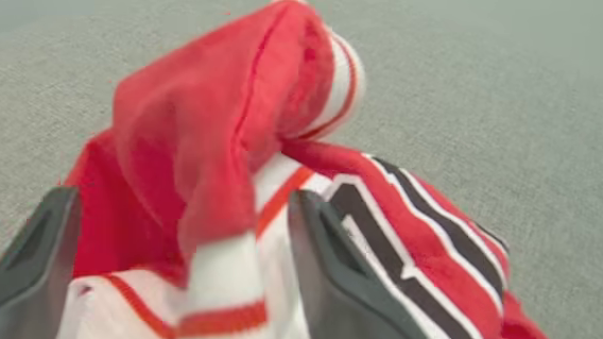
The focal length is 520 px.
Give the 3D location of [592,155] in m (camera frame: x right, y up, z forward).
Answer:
(0.175, 0.008, 0.372)

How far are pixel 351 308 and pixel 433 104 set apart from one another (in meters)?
0.297

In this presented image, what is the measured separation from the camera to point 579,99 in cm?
43.7

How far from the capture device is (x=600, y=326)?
0.828ft

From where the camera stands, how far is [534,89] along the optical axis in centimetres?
42.5

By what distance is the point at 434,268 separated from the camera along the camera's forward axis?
13.4 cm

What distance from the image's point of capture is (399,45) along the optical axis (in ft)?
1.399

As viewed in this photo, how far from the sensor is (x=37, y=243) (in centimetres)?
8.1

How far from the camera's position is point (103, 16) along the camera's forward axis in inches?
14.20

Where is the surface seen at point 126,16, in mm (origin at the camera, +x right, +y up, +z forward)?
(-126, 114, 366)

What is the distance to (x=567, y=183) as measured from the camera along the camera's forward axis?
1.100 ft

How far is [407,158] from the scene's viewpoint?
30.4cm

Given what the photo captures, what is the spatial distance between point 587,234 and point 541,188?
0.032 metres

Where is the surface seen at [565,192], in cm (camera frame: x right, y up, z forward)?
(14.0, -1.3, 32.6)

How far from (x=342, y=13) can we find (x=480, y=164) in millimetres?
189
